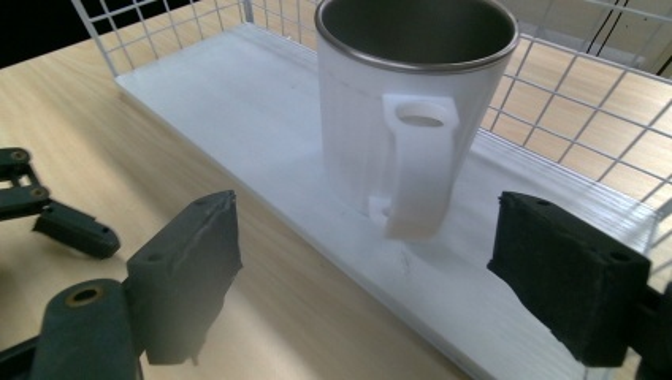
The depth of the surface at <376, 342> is 174 mm.
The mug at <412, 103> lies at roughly 140 mm from the camera.
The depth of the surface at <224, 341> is 175 mm.
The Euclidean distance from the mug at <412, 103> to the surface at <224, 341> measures 147 mm.
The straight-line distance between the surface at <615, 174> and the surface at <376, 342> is 216 mm.
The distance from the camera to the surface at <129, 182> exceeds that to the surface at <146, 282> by 184 mm.
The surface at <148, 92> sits 295 mm from the camera.
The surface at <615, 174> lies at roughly 248 mm from the camera.
